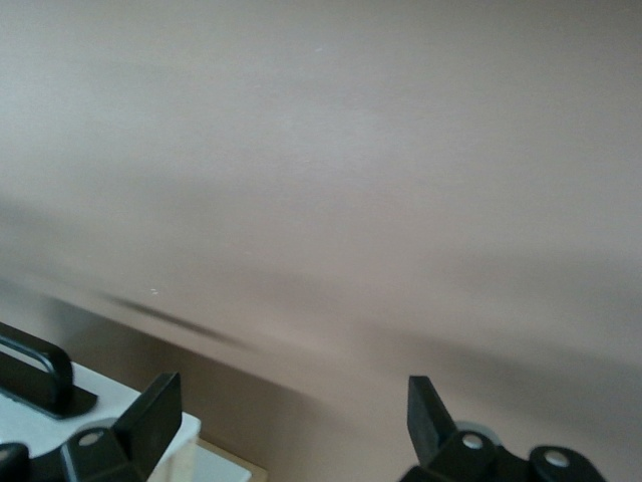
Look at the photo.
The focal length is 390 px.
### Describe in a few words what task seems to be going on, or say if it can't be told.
unclear; gripper open, holding nothing

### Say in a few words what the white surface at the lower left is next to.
a plain greyish-beige surface

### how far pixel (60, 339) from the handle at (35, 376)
The direct distance between pixel (60, 339) and the handle at (35, 376) works out to 25.2 cm.

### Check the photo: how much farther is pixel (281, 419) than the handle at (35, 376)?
How much farther pixel (281, 419) is than the handle at (35, 376) from the camera: 11.8 cm.

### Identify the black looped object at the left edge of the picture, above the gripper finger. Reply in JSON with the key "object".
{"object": "handle"}

